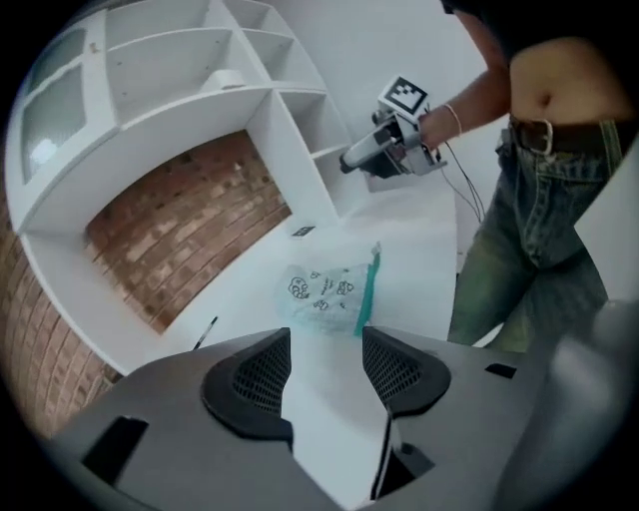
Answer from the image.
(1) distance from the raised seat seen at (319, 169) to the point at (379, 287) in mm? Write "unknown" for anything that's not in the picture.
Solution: unknown
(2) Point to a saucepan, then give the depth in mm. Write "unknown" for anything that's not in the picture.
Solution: unknown
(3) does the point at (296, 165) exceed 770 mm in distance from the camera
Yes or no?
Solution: No.
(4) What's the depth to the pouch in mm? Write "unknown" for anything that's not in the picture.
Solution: Approximately 248 mm.
